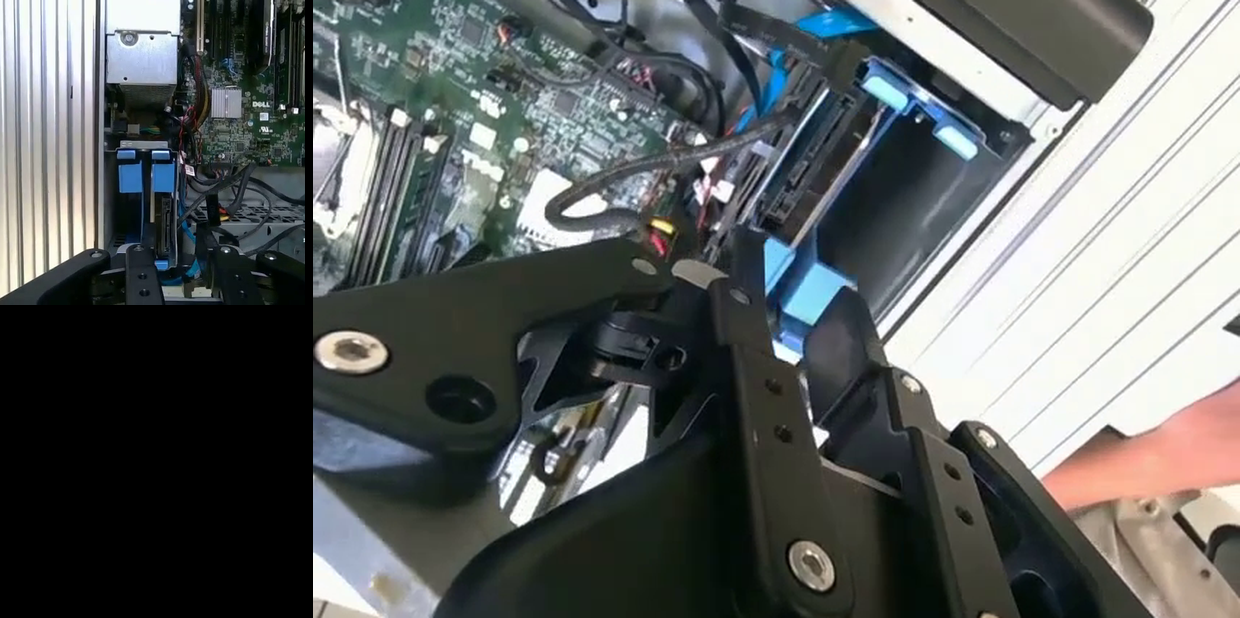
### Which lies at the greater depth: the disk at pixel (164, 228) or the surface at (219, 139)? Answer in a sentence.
As for the disk at pixel (164, 228) and the surface at (219, 139), the farther away is the surface at (219, 139).

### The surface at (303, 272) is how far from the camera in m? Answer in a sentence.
The camera sees the surface at (303, 272) at a depth of 0.09 meters.

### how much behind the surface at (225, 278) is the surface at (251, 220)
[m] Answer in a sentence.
Taking the surface at (225, 278) as the reference, the surface at (251, 220) is farther away by 0.22 meters.

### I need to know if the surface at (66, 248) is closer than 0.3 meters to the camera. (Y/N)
N

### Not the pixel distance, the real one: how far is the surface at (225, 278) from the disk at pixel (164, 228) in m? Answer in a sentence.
The estimated distance from the disk at pixel (164, 228) to the surface at (225, 278) is 0.16 meters.

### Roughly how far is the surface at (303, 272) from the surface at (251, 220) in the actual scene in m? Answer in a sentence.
A straight line from the surface at (303, 272) to the surface at (251, 220) would be 0.23 meters long.

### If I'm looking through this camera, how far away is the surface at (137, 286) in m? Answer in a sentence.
Looking through the camera, the surface at (137, 286) is about 0.08 meters away.

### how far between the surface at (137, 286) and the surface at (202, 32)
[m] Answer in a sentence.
The straight-line distance between the surface at (137, 286) and the surface at (202, 32) is 0.36 meters.

